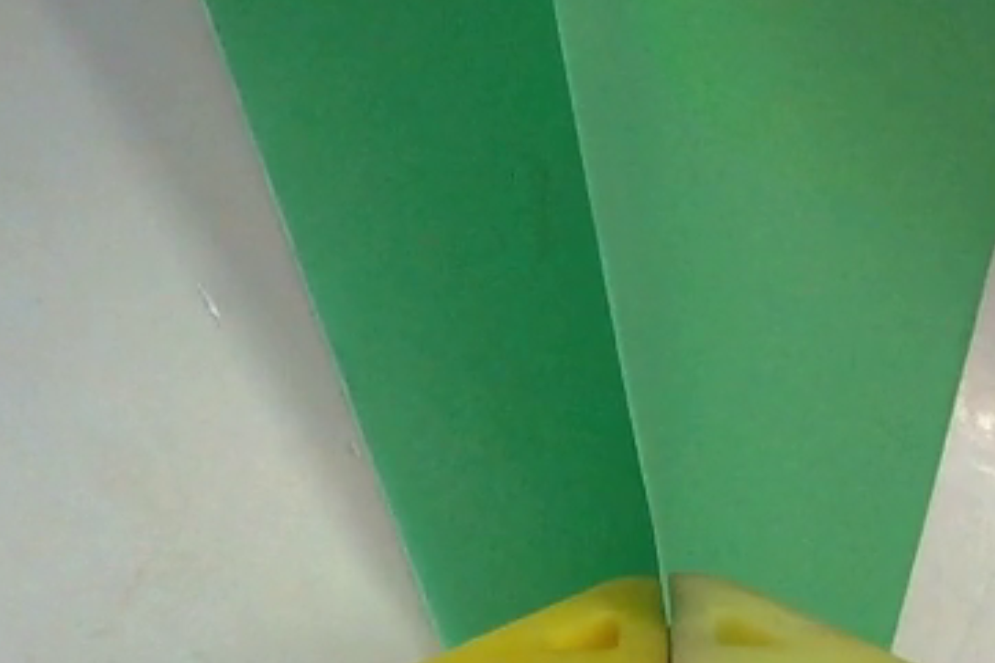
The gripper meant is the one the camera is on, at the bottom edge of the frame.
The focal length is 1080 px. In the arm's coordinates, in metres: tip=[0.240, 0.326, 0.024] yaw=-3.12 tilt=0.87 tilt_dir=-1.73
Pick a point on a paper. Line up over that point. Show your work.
Paper: pixel (795, 86)
Where the gripper would land: (644, 641)
Offset right in the picture ≈ 0.017 m
Offset up in the picture ≈ 0.063 m
Picture right, in the arm's axes = (cos(yaw), sin(yaw)) = (cos(-3.12), sin(-3.12)) = (-1.000, -0.022)
Picture up, in the arm's axes = (-sin(yaw), cos(yaw)) = (0.022, -1.000)
Move = offset right * picture right + offset up * picture up = 0.017 * (-1.000, -0.022) + 0.063 * (0.022, -1.000) = (-0.016, -0.063) m
New position = tip + move = (0.240, 0.326) + (-0.016, -0.063) = (0.224, 0.263) m
Distance to move = sqrt((-0.016)^2 + (-0.063)^2) = 0.065 m
Already lined up (within 0.02 m)? 0.065 >= 0.02, so no
